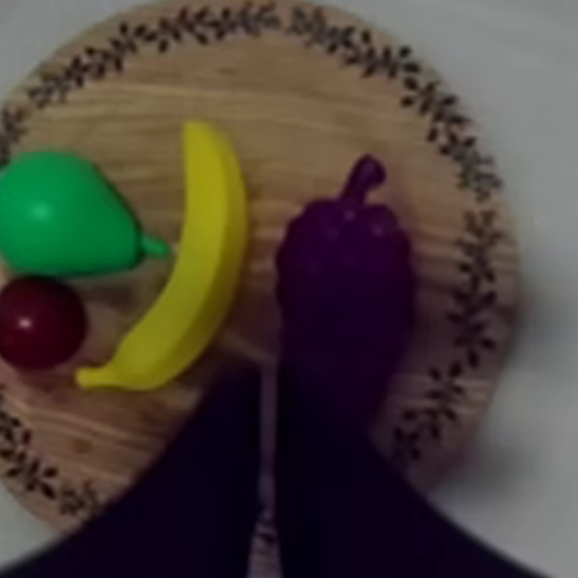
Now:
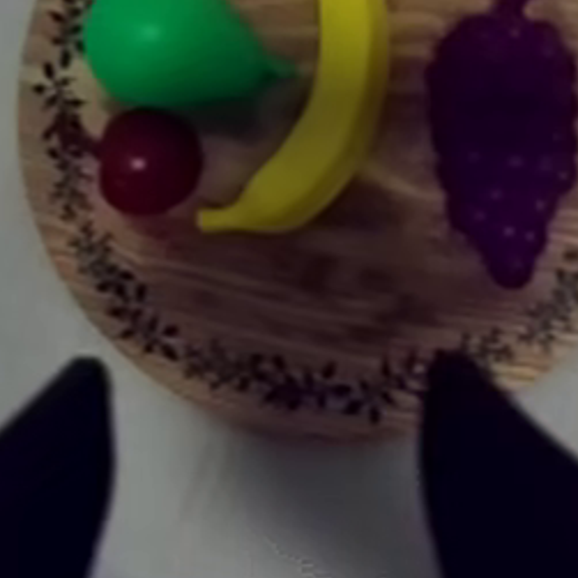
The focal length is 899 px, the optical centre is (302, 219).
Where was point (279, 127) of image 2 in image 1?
[154, 299]
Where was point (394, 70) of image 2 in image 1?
[252, 249]
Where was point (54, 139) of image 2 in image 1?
out of view
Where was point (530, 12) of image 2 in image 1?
[374, 197]
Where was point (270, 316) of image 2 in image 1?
[139, 465]
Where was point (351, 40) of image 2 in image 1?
[209, 223]
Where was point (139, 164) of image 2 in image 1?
[25, 324]
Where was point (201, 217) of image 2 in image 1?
[80, 374]
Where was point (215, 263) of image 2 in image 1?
[93, 416]
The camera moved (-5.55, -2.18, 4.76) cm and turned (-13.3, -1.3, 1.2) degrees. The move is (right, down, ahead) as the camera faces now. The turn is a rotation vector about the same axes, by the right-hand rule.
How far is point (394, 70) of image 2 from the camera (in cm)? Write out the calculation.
In image 1: (252, 249)
Lens distortion: small
Corrected for the turn = (252, 249) rotated by (13.3, 1.3, -1.2) degrees = (270, 39)
Disparity in x = 270 - 394 = -124 px
Pixels from centre = 270 - 302 = -32 px
Depth = (focal length * move right - pixels from centre * move ahead) / disparity = (899 * (-5.55) - (-32) * 4.76) / (-124) = (-4989.45 - (-152.32)) / (-124) = -4837.13 / (-124) = 39.0 cm
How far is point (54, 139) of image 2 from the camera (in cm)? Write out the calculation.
In image 1: out of view, so can't triangulate
Depth by eye: about 41.1 cm
